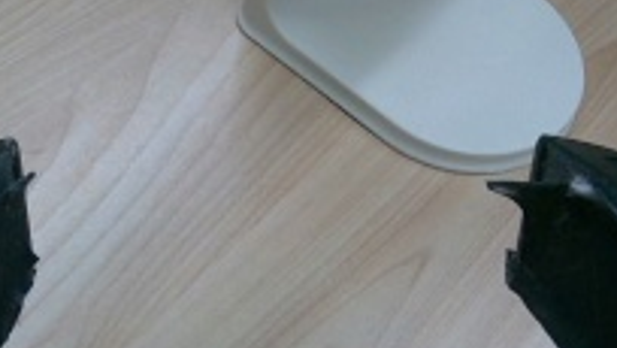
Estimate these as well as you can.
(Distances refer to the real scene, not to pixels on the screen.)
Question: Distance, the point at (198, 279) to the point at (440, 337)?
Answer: roughly 8.1 cm

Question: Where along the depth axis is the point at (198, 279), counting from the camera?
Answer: It's about 21.2 cm away.

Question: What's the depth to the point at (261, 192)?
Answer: I'd estimate 23.3 cm.

